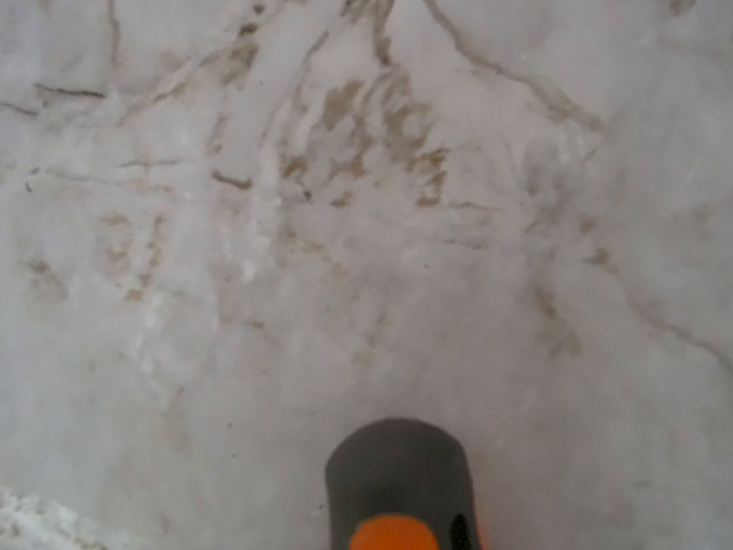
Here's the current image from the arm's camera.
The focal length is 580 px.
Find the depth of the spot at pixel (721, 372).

9.1 centimeters, roughly.

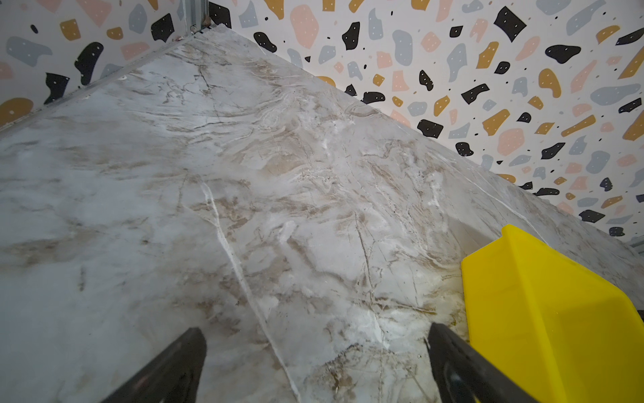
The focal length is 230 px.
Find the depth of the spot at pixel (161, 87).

28.1 centimeters, roughly.

